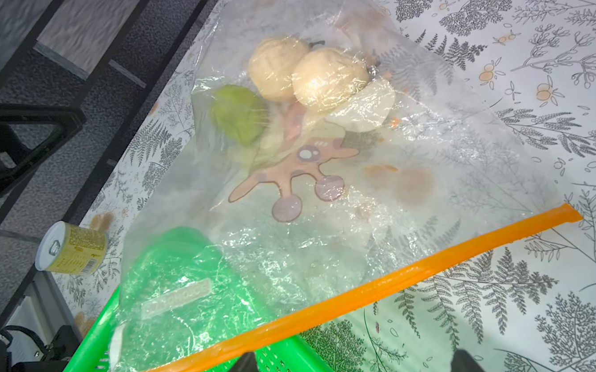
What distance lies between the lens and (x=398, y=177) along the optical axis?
294 mm

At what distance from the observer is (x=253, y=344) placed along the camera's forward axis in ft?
0.584

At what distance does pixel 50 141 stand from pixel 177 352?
21.7cm

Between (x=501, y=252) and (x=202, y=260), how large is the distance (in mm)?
242

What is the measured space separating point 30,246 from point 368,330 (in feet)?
2.332

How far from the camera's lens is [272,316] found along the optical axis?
0.668 feet

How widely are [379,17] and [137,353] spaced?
1.415ft

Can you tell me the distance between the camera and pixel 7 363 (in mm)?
415

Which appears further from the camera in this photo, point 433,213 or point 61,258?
point 61,258

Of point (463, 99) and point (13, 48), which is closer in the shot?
point (463, 99)

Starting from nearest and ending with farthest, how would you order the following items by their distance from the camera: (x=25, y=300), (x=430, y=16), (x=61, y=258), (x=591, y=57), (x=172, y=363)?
(x=172, y=363)
(x=591, y=57)
(x=430, y=16)
(x=61, y=258)
(x=25, y=300)

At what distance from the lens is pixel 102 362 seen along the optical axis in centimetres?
32.0

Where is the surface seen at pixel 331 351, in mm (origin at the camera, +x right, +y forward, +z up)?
(32, 268, -142)

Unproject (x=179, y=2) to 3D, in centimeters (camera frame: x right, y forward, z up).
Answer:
(-25.2, 72.9, 37.6)

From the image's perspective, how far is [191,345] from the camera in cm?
20.4

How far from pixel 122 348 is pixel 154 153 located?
0.440 metres

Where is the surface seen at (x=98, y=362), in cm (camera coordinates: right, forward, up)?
(-18.6, 31.8, -15.8)

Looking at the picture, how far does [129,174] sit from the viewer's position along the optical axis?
0.634 m

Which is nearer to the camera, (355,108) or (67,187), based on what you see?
(355,108)

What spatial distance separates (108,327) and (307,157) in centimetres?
24.1

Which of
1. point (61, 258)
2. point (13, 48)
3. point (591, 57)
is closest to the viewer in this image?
point (591, 57)

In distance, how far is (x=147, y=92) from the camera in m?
0.736

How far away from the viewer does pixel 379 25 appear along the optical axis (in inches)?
15.65
